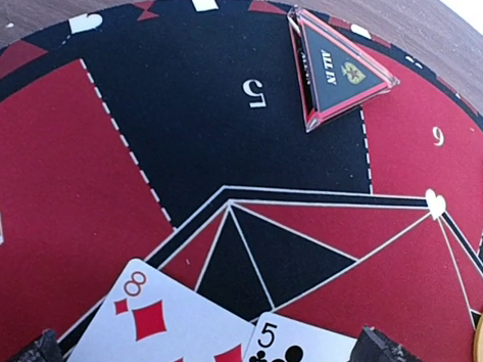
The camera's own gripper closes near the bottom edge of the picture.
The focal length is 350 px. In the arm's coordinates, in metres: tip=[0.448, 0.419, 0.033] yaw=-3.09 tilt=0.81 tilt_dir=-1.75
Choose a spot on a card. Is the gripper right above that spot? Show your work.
Card: pixel (160, 351)
Where the gripper would land: (201, 351)
Gap right in the picture ≈ -0.013 m
Gap up in the picture ≈ 0.001 m
Picture right, in the arm's axes = (cos(yaw), sin(yaw)) = (cos(-3.09), sin(-3.09)) = (-0.999, -0.052)
Picture up, in the arm's axes = (-sin(yaw), cos(yaw)) = (0.052, -0.999)
Move = gap right · picture right + gap up · picture up = -0.013 · (-0.999, -0.052) + 0.001 · (0.052, -0.999) = (0.013, 0.000) m
Goal = tip + move = (0.448, 0.419) + (0.013, 0.000) = (0.461, 0.419) m
Length of the move = √(0.013² + 0.000²) = 0.013 m
Lined up (within 0.02 m)? 0.013 < 0.02, so yes
